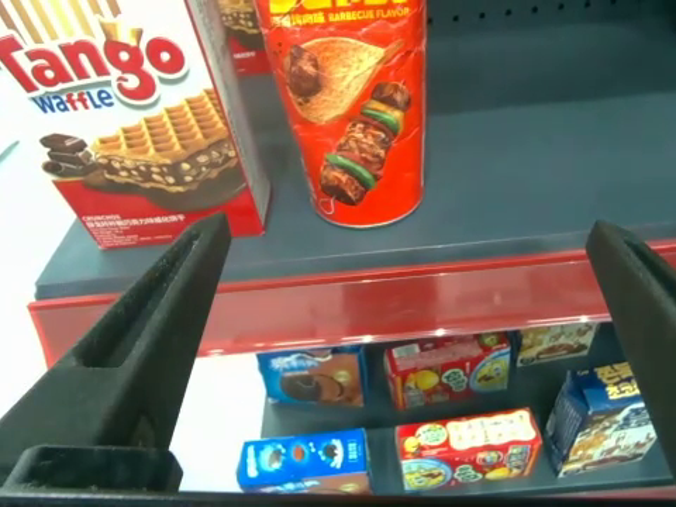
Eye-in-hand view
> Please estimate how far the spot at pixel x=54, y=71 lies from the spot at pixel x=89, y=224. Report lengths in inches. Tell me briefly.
Approximately 3.0 inches.
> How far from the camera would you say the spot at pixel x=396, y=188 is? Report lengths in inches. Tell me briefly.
Roughly 9.2 inches.
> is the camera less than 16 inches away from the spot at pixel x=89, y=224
yep
